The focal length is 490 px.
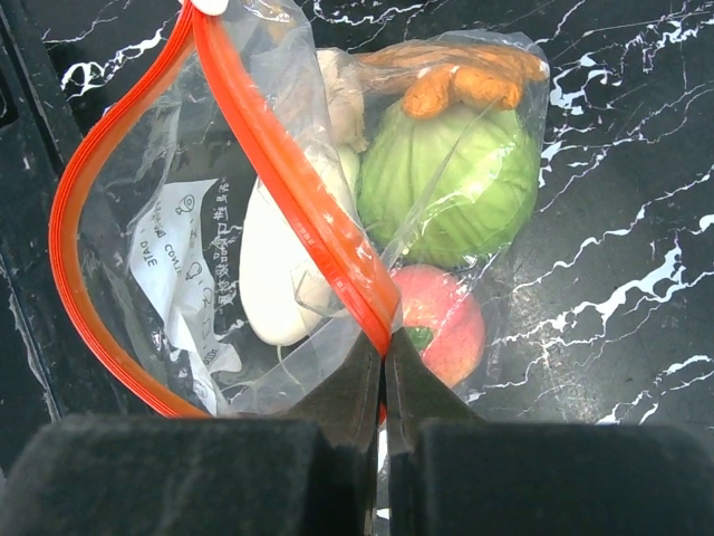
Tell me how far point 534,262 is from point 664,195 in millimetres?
89

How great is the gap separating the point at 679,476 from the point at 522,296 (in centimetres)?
28.0

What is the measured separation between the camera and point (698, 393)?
0.885 feet

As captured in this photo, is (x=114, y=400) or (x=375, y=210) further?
(x=114, y=400)

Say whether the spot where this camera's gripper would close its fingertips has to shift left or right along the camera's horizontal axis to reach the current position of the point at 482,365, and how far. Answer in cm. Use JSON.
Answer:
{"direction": "right", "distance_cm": 7.0}

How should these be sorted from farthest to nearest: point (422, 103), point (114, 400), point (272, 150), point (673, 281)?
point (114, 400) → point (673, 281) → point (422, 103) → point (272, 150)

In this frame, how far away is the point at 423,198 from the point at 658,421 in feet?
0.642

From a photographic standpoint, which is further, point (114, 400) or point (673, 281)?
point (114, 400)

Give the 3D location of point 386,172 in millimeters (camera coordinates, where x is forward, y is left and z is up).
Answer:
(249, -16, 49)

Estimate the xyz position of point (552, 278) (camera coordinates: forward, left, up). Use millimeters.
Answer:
(295, -123, -7)

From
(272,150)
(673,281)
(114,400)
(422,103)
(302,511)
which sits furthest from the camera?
(114,400)

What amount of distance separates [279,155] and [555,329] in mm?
231

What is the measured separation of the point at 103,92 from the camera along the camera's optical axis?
14.99 inches

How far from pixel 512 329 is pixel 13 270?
0.368m

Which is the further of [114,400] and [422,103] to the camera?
[114,400]

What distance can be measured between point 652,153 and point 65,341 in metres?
0.423

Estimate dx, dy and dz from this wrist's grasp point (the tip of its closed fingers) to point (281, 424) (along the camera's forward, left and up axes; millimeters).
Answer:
(-115, 14, 10)

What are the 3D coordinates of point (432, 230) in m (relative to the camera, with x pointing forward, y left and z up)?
(0.252, -0.040, 0.020)

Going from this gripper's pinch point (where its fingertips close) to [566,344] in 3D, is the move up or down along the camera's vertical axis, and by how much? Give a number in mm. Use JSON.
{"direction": "down", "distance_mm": 27}

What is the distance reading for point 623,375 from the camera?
0.280m

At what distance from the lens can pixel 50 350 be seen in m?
0.366

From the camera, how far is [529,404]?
290 mm

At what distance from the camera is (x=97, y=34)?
1.274ft

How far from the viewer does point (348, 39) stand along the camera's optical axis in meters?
0.343

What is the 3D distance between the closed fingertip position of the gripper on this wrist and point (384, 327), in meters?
0.032

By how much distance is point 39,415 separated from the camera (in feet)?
1.176

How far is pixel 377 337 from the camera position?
11.8cm
